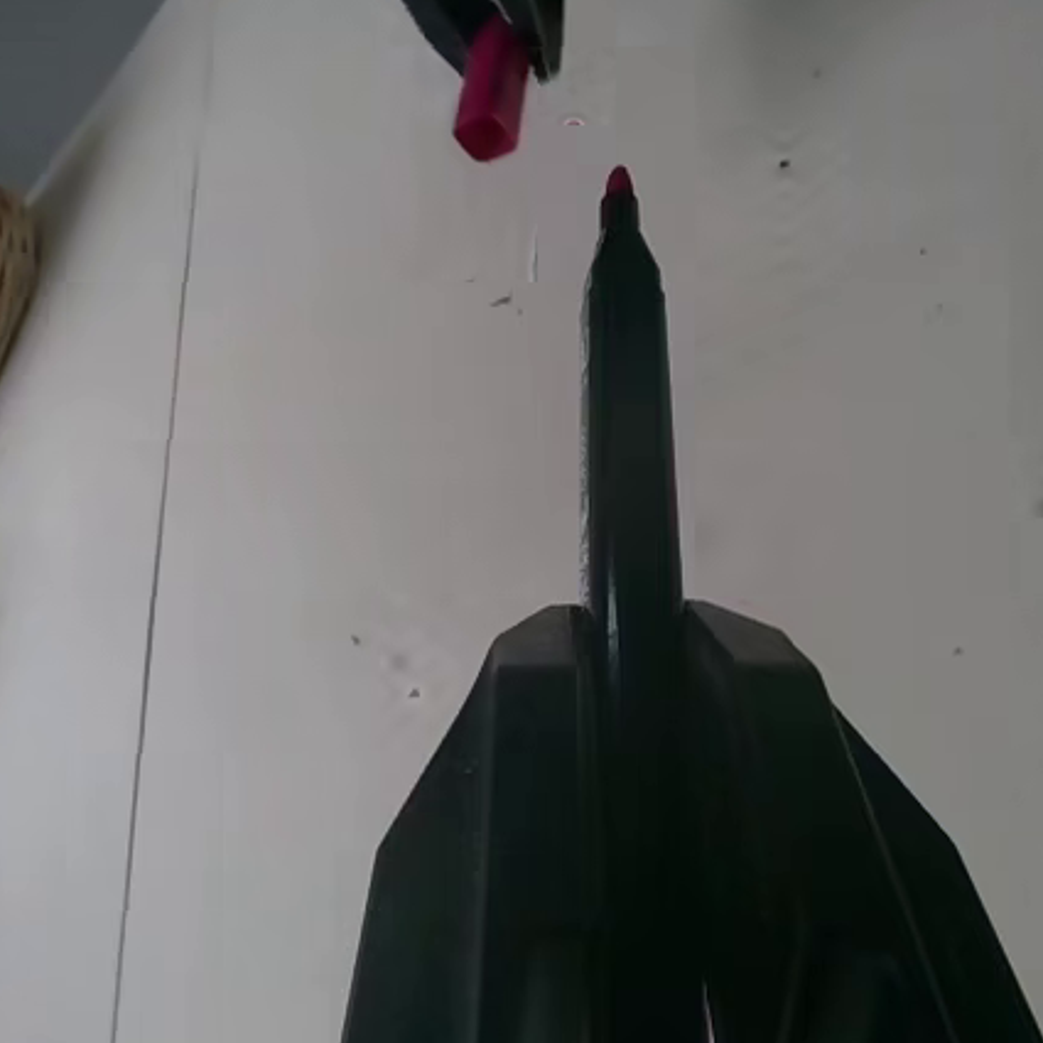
Hey, how wide's the cap seen at (487, 92)? Use m.
0.012 m
I want to know how far the marker seen at (627, 462) is from the camera.
A: 0.327 m B: 0.096 m C: 0.217 m D: 0.144 m
B
I want to know how far the cap seen at (487, 92) is from the camera.
A: 0.299 m B: 0.175 m
B
